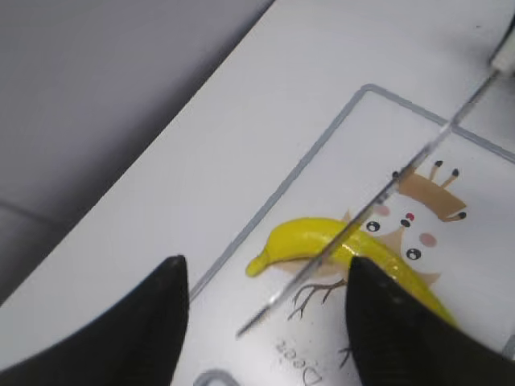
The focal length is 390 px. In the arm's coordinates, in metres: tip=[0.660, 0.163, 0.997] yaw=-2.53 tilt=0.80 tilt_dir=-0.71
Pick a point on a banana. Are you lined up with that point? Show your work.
Banana: pixel (301, 237)
Where the gripper would land if lowered straight down: (331, 329)
Offset right in the image ~ -0.017 m
Offset up in the image ~ 0.069 m
Image right, in the arm's axes = (cos(yaw), sin(yaw)) = (cos(-2.53), sin(-2.53)) = (-0.819, -0.574)
Image up, in the arm's axes = (-sin(yaw), cos(yaw)) = (0.574, -0.819)
Move = offset right * image right + offset up * image up = -0.017 * (-0.819, -0.574) + 0.069 * (0.574, -0.819) = (0.054, -0.047) m
Goal = tip + move = (0.660, 0.163) + (0.054, -0.047) = (0.714, 0.116) m
Distance to move = sqrt(0.054**2 + (-0.047)**2) = 0.072 m
Lined up (within 0.02 m)? 0.072 >= 0.02, so no
